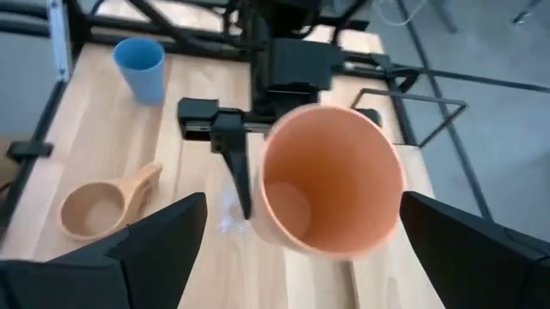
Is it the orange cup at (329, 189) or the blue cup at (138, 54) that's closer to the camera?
The orange cup
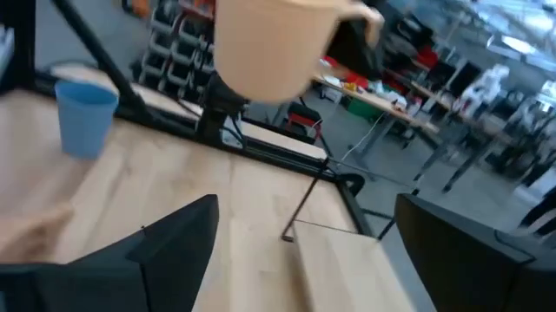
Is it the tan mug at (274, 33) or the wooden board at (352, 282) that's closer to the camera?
The tan mug
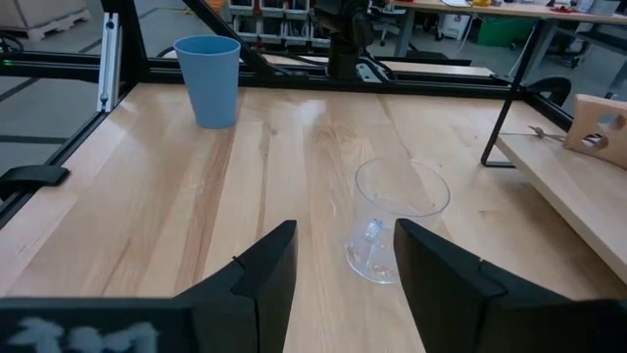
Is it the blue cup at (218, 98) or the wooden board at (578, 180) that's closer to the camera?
The wooden board
